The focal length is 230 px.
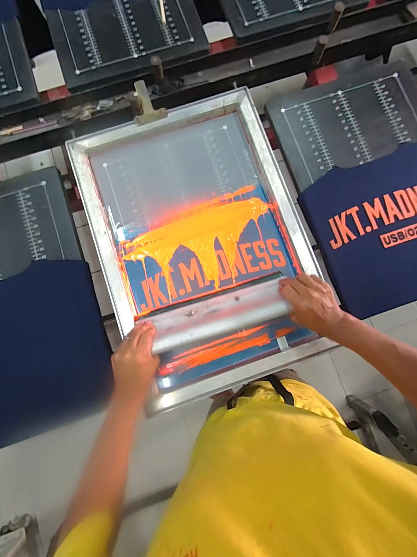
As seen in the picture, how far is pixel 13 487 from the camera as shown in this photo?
119.6 centimetres

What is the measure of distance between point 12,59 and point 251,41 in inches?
24.67

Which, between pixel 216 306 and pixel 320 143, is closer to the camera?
pixel 216 306

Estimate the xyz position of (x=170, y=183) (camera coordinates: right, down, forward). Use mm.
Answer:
(-96, -236, 566)

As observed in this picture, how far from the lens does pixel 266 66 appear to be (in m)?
0.584

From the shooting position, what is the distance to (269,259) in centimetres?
54.2

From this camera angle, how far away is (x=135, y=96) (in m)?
0.531

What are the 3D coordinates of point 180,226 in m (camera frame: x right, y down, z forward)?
(-0.067, -0.126, 0.550)

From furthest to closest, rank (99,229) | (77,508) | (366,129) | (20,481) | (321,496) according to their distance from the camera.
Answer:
(20,481) > (366,129) > (99,229) > (77,508) > (321,496)

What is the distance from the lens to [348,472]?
21.6 cm

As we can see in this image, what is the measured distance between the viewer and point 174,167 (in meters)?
0.571

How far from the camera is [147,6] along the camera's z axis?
0.621m

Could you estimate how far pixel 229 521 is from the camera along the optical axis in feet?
0.690

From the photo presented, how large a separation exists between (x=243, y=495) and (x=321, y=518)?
0.245 feet

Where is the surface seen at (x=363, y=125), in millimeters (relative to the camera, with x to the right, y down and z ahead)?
(392, -385, 575)

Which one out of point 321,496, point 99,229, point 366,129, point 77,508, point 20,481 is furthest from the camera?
point 20,481

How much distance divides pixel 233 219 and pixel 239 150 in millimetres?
182

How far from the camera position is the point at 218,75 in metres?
0.601

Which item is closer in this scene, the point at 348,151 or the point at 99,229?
the point at 99,229

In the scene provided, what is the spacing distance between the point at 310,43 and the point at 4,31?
2.636 ft

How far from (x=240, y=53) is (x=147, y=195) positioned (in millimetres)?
462

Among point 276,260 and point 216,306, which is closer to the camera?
point 216,306

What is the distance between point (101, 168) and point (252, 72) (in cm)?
45.4
